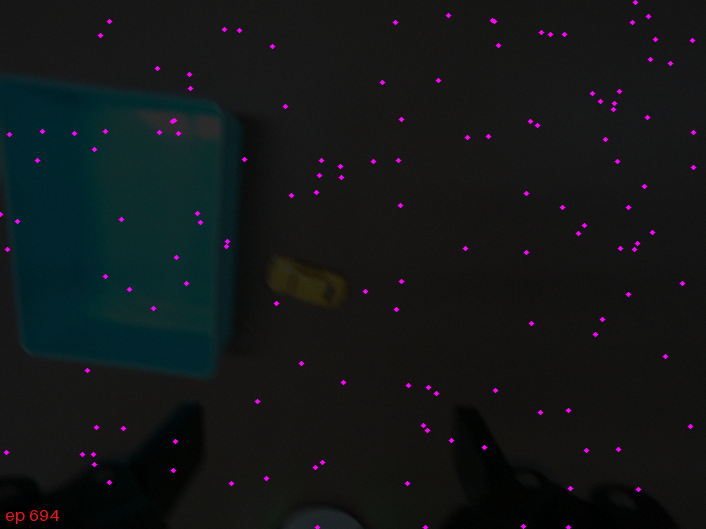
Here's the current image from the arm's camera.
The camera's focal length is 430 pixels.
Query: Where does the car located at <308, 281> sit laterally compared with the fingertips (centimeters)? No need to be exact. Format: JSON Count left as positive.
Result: {"left_cm": 5}
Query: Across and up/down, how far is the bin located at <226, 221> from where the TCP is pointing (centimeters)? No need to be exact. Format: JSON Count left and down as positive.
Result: {"left_cm": 14, "down_cm": -9}
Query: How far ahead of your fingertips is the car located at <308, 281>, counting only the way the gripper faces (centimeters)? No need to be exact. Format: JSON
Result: {"answer_cm": 39}
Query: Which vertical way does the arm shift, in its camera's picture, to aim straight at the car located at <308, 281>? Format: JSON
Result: {"answer": "up"}
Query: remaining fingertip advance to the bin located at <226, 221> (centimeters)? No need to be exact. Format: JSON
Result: {"answer_cm": 35}
